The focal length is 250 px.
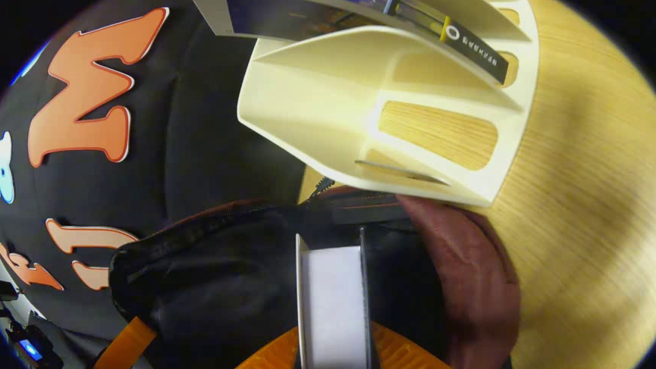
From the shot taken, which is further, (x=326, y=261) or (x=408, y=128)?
(x=408, y=128)

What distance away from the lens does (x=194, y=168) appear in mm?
449

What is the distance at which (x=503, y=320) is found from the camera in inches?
3.91

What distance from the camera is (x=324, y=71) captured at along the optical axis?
0.888ft

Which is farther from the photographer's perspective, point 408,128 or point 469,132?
point 408,128

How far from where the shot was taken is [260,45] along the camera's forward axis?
0.237 m

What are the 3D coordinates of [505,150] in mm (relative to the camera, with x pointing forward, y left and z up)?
(151, -136, 37)

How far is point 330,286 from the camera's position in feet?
0.396

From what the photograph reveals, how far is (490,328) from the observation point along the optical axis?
10.1 centimetres

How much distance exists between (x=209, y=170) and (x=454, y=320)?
0.497 meters

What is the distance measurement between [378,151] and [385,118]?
5.7 centimetres

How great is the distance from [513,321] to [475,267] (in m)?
0.055

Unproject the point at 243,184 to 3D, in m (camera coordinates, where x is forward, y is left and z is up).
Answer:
(0.512, 0.183, 0.004)

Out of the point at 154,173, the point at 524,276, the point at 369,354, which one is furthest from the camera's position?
the point at 154,173

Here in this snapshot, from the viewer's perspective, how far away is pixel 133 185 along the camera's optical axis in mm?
389

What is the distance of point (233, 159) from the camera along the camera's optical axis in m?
0.482

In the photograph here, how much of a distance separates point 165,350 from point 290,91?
1.118 feet

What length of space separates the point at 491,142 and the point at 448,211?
0.276 feet

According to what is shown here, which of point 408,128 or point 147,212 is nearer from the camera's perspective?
point 408,128

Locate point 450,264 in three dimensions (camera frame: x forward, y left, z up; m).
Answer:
(0.132, -0.079, -0.054)

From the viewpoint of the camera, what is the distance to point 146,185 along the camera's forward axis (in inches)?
15.95

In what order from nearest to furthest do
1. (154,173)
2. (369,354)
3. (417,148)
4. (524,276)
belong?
(369,354) → (524,276) → (417,148) → (154,173)

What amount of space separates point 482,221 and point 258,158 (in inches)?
17.76
